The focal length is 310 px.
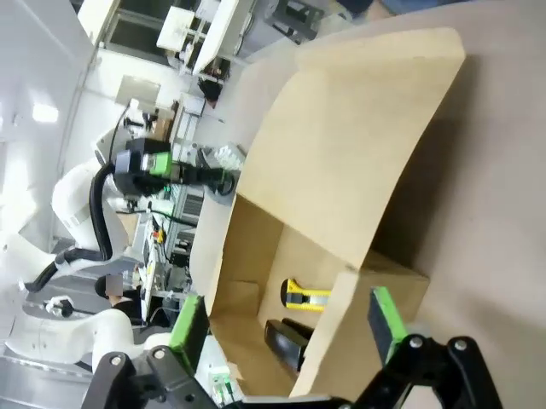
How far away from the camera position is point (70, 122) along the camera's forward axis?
4710 mm

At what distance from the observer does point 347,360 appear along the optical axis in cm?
20.0

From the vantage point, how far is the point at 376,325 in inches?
4.78

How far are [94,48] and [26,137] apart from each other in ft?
8.796

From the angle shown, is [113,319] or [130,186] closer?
[130,186]

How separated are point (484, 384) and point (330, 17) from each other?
263.9 cm

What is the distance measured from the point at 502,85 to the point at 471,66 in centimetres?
3.8

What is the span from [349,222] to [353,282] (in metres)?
0.041

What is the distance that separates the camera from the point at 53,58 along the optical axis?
9.272 ft

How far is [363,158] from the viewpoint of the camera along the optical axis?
21.1 cm

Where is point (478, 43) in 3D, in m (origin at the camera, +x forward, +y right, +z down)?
(0.198, 0.180, -0.148)

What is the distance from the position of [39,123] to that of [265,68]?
4.054 meters

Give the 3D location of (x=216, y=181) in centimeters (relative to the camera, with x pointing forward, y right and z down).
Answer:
(49.8, -9.2, -5.0)

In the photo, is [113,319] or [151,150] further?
[113,319]

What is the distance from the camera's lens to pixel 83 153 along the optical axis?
4.977 meters

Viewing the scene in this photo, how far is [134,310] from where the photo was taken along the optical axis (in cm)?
253.0

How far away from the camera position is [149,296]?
6.861 ft

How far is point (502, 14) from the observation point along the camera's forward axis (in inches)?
6.77

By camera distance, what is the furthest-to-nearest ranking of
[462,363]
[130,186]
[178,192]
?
1. [178,192]
2. [130,186]
3. [462,363]

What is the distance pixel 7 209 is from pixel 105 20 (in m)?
3.824

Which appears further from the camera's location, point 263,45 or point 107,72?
point 107,72

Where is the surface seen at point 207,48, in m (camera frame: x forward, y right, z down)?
(1.472, -0.348, -0.873)

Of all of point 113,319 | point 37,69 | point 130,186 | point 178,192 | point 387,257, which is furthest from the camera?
point 37,69
